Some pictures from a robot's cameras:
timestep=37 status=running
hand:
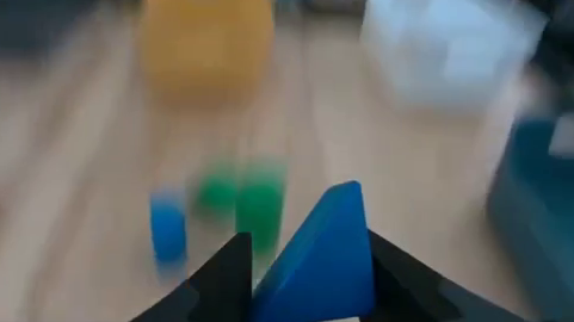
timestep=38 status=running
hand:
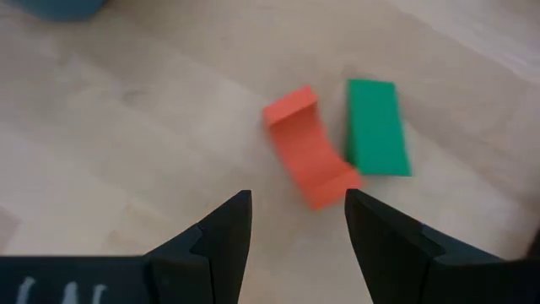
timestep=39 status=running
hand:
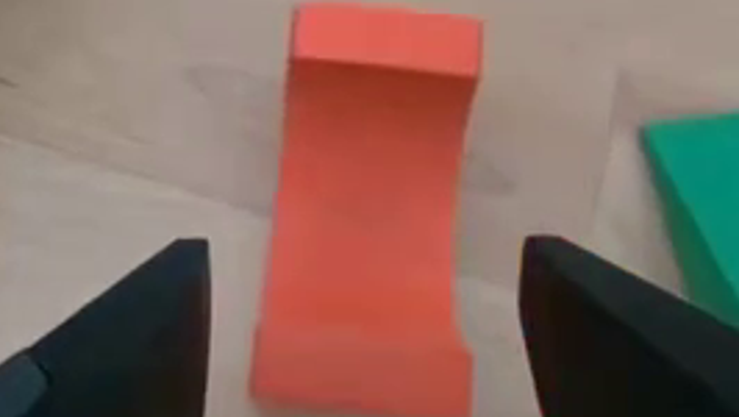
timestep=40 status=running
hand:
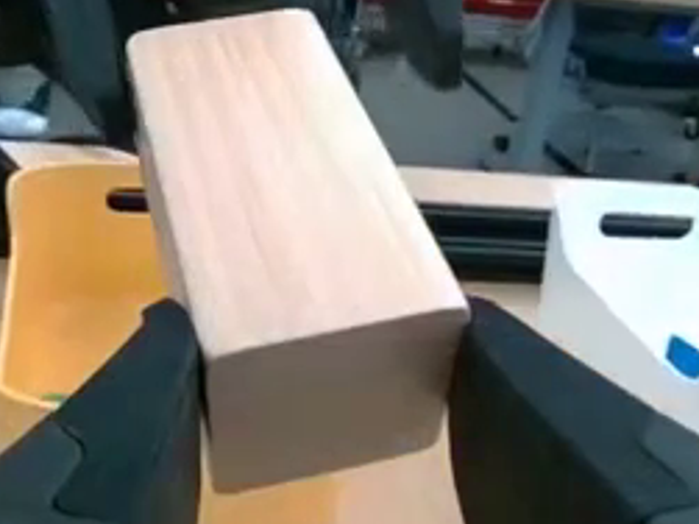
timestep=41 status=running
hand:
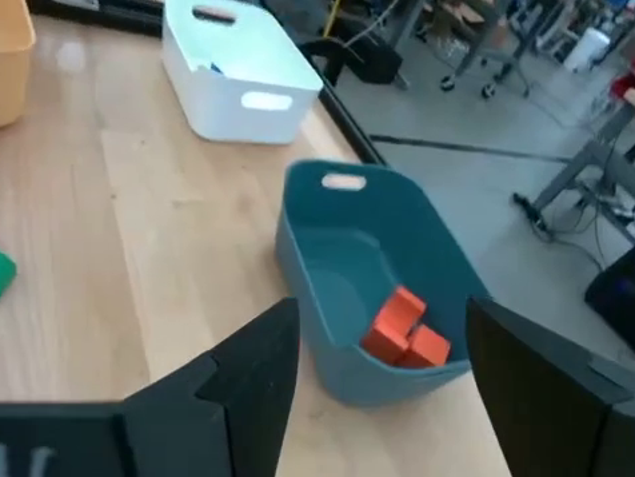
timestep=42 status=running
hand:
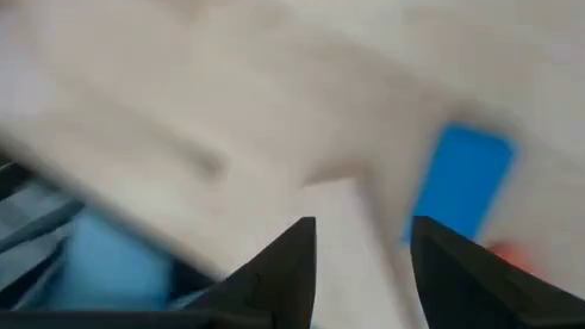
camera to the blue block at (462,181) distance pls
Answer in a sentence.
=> The scene depth at the blue block at (462,181) is 15.3cm.
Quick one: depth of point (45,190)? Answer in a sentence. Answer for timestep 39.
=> The camera sees point (45,190) at a depth of 15.2cm.
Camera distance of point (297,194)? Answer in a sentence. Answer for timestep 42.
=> Point (297,194) sits 21.3cm from the camera.
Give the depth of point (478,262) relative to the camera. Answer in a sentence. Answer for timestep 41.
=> The depth of point (478,262) is 199.7cm.
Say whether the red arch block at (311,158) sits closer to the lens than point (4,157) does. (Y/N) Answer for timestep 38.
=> Y
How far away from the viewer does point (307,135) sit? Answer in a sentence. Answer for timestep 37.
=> The z-distance from the camera to point (307,135) is 38.0cm.
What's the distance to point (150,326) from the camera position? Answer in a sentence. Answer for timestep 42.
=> The depth of point (150,326) is 3.6cm.
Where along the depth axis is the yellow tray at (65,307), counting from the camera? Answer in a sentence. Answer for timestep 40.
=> The estimated depth of the yellow tray at (65,307) from the camera is 44.2cm.
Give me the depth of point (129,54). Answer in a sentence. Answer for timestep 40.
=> Looking through the camera, point (129,54) is about 13.0cm away.
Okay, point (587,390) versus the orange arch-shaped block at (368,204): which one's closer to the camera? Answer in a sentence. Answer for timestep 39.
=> Comparing point (587,390) and the orange arch-shaped block at (368,204), the smaller distance from the camera belongs to point (587,390).
